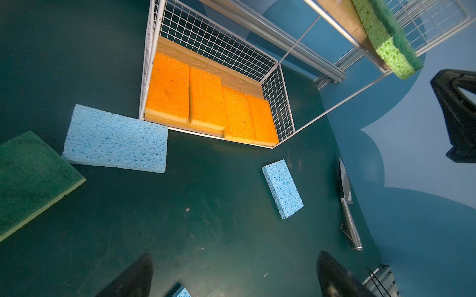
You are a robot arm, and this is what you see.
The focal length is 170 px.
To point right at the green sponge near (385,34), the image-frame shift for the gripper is up.
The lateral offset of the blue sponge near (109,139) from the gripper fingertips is 0.172m to the left.
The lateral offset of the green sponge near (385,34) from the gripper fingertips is 0.156m to the right.
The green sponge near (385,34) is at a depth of 0.173m.
